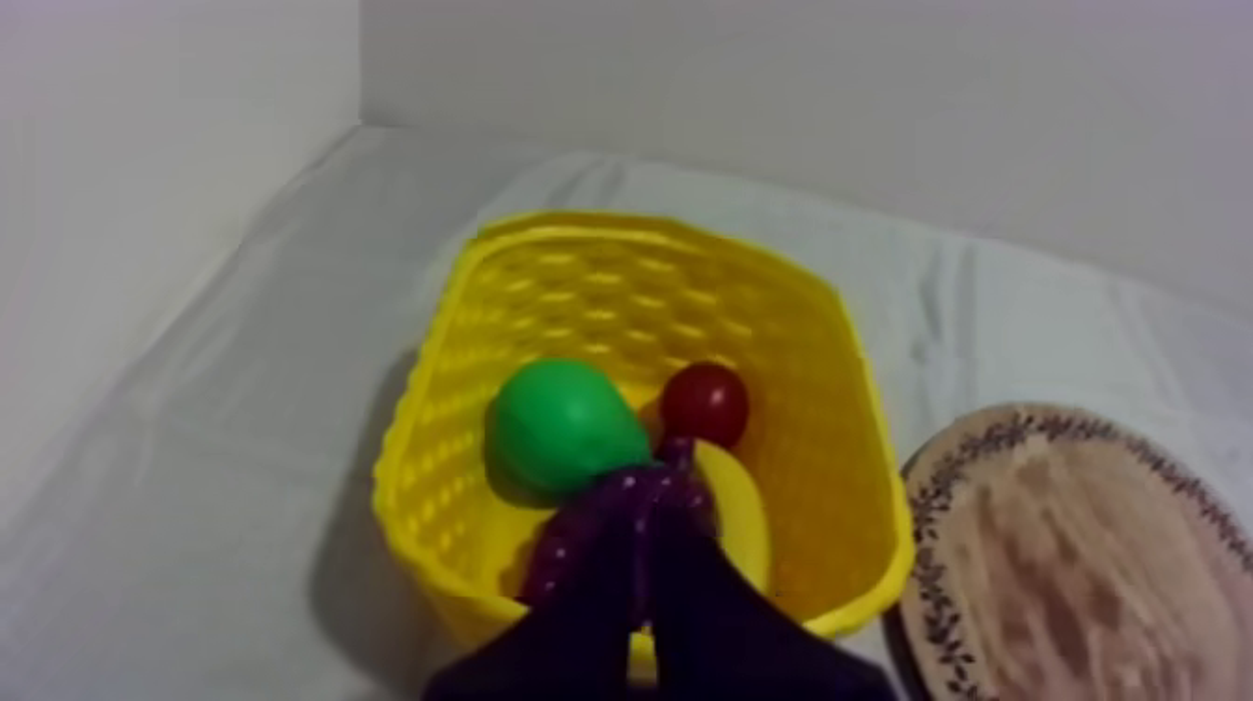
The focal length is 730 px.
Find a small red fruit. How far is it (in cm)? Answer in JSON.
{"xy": [705, 403], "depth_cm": 37.8}
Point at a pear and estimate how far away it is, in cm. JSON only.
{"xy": [562, 426], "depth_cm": 33.0}
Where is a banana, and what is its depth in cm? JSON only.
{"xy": [741, 513], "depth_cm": 32.6}
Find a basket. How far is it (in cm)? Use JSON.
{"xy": [821, 334], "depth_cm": 34.3}
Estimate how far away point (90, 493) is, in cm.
32.4
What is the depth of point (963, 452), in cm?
41.1
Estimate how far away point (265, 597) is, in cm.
30.3
